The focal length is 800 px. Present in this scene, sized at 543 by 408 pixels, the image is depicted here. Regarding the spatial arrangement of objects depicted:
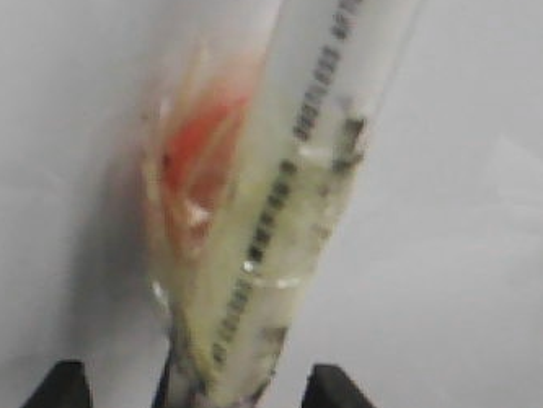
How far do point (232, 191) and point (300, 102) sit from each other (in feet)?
0.053

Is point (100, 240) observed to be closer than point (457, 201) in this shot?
Yes

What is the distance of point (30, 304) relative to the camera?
0.369 feet

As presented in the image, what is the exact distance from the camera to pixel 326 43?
9.2 centimetres

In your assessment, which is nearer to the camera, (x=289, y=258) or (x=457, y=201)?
(x=289, y=258)

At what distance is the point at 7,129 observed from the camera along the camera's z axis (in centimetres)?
9.6

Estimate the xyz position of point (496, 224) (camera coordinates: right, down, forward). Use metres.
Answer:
(0.044, 0.004, 0.162)

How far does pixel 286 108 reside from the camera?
0.317ft

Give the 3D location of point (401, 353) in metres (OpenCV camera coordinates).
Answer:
(0.027, 0.031, 0.172)

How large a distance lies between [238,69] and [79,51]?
23 mm

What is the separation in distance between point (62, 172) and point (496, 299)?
0.360 feet

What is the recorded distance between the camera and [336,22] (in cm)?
9.1

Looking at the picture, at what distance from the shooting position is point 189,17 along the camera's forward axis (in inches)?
3.97

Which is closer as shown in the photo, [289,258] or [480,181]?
[289,258]

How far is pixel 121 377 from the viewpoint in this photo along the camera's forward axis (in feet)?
0.431

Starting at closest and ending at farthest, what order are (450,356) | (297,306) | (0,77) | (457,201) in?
(0,77) < (297,306) < (457,201) < (450,356)

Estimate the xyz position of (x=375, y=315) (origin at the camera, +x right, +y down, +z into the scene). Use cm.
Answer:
(2.0, 2.2, 15.9)

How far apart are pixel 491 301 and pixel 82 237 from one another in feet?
0.332

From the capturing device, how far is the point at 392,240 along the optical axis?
5.81 inches

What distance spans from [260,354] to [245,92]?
36 mm

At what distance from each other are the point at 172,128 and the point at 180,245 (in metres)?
0.016

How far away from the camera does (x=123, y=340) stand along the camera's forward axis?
0.415 feet

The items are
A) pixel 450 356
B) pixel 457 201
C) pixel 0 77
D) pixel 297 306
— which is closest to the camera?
pixel 0 77
